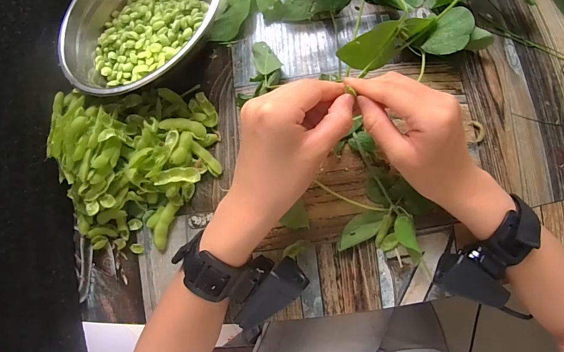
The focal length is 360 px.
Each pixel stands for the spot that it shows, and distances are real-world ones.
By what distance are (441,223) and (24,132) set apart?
1.354 feet

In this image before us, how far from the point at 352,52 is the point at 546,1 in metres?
0.284

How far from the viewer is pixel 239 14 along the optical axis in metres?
0.361

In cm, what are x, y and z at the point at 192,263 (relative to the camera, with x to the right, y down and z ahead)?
(-6.5, 6.4, 25.4)

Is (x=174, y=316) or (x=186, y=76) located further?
(x=186, y=76)

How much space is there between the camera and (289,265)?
0.277m

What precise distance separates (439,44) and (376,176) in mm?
137

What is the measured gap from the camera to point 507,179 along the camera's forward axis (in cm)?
30.0

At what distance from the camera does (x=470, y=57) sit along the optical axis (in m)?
0.322

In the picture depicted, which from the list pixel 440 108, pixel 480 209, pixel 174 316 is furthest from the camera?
pixel 174 316

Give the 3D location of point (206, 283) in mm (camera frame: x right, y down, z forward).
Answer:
(-55, 78, 251)

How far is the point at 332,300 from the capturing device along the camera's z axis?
1.009 ft

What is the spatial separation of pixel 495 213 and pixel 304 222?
0.523ft

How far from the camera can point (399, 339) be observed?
42.0cm

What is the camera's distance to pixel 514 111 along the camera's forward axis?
0.307m

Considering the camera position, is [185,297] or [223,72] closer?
[185,297]

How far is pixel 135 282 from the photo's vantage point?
1.107ft

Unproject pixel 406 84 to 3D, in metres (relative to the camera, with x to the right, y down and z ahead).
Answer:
(0.086, -0.064, 0.236)

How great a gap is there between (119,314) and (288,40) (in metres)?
0.336

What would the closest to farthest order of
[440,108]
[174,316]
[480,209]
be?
[440,108] < [480,209] < [174,316]

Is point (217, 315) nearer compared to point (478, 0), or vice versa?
point (217, 315)

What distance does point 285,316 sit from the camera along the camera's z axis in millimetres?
312

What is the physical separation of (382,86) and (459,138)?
0.212 feet
